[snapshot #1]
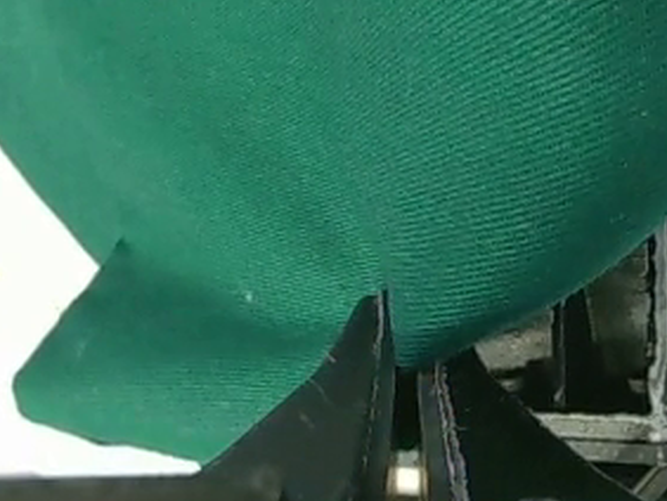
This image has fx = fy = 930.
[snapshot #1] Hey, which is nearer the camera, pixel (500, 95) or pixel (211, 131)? Pixel (500, 95).
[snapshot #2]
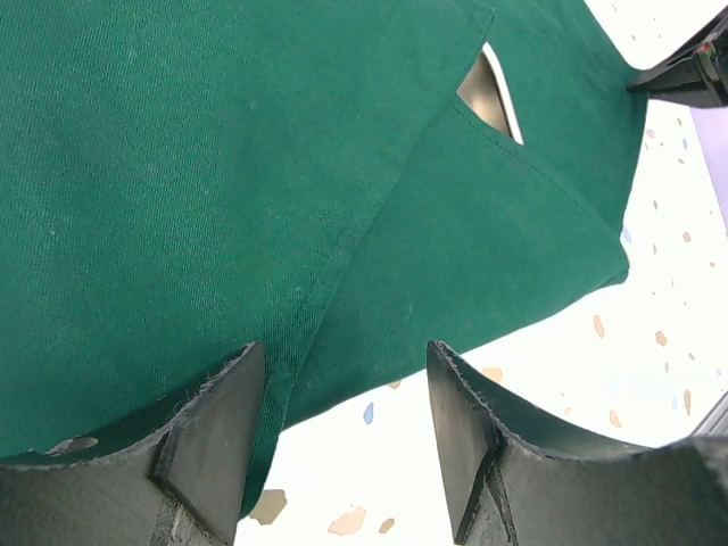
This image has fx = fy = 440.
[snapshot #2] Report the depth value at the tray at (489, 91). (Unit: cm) Approximately 25.2 centimetres.
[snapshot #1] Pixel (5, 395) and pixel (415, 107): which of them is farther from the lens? Pixel (5, 395).
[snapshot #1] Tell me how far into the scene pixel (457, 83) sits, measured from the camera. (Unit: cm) Approximately 11.0 centimetres.
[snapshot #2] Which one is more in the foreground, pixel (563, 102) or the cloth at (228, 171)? The cloth at (228, 171).
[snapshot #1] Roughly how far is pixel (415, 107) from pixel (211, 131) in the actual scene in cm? Approximately 5.5 centimetres.
